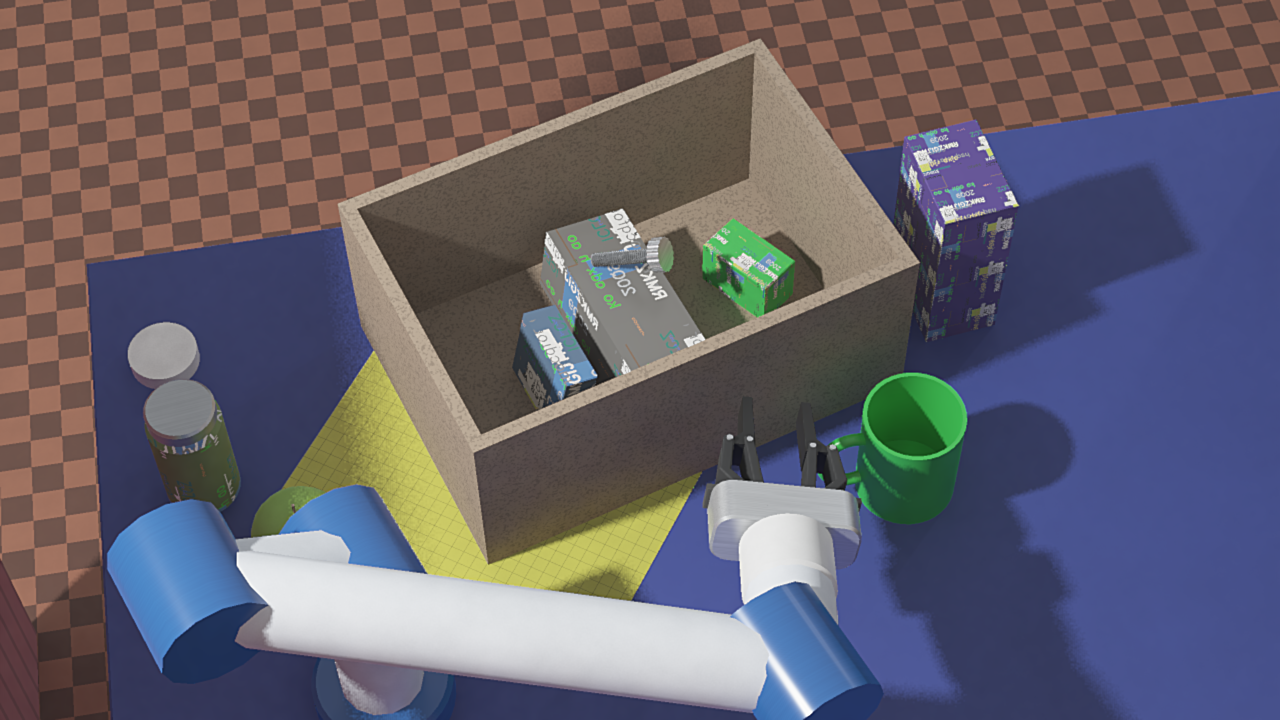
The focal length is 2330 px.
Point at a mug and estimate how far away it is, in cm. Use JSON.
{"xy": [909, 430], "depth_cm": 190.2}
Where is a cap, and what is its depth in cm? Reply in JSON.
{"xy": [163, 354], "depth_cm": 195.6}
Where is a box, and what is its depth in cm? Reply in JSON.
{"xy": [955, 227], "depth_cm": 184.4}
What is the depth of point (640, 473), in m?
1.86
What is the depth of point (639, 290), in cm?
191.6
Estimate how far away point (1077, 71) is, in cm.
299.4
